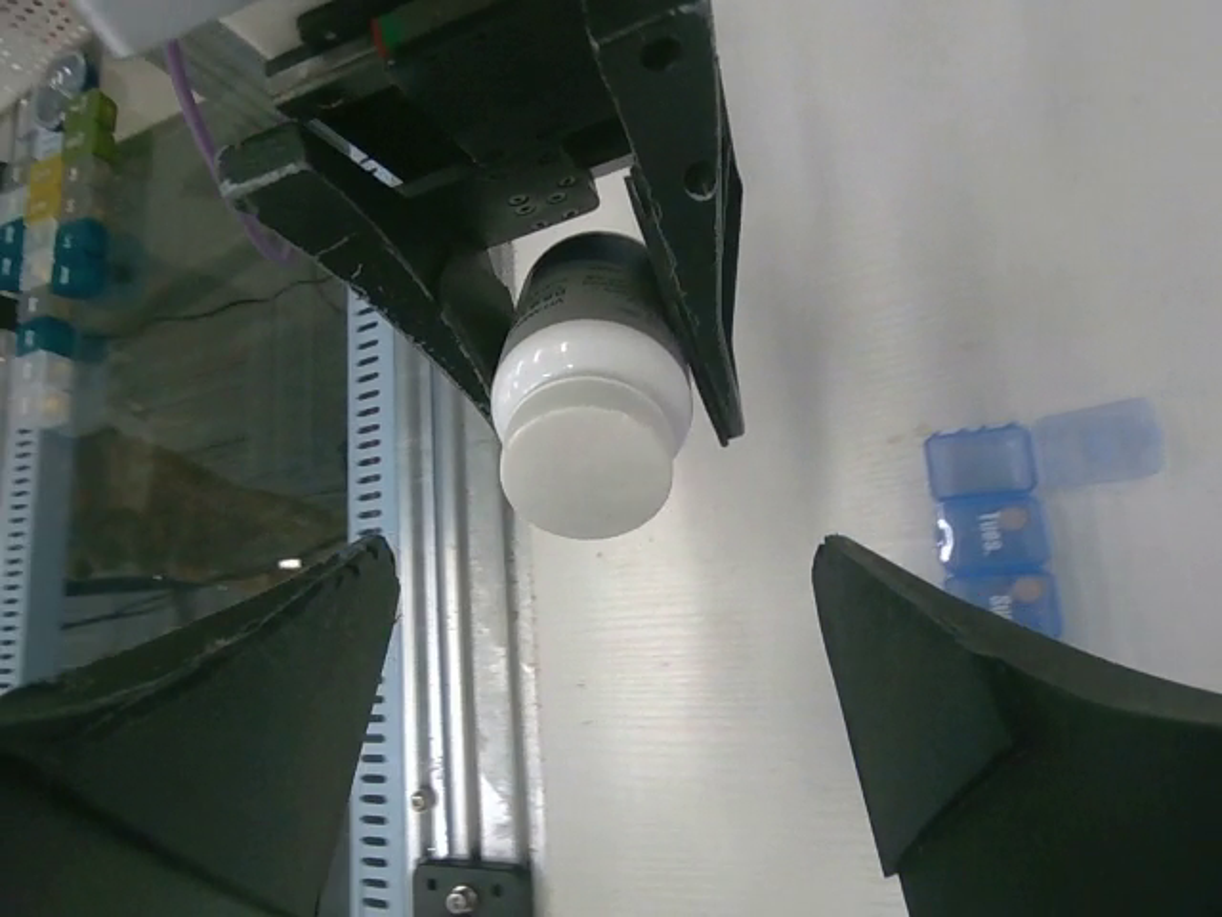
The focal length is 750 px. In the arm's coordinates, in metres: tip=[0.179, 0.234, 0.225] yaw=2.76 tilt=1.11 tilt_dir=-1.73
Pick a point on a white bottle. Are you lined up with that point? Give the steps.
White bottle: at (592, 386)
Where the gripper would land if lowered straight down: (794, 578)
Offset right in the image ≈ -0.006 m
Offset up in the image ≈ 0.036 m
Image right, in the arm's axes = (cos(yaw), sin(yaw)) = (cos(2.76), sin(2.76)) = (-0.928, 0.372)
Image up, in the arm's axes = (-sin(yaw), cos(yaw)) = (-0.372, -0.928)
Move = offset right × image right + offset up × image up = -0.006 × (-0.928, 0.372) + 0.036 × (-0.372, -0.928) = (-0.008, -0.036) m
New position = tip + move = (0.179, 0.234) + (-0.008, -0.036) = (0.171, 0.198) m
Distance to move = √((-0.008)² + (-0.036)²) = 0.037 m
Lined up (within 0.02 m)? 0.037 ≥ 0.02, so no
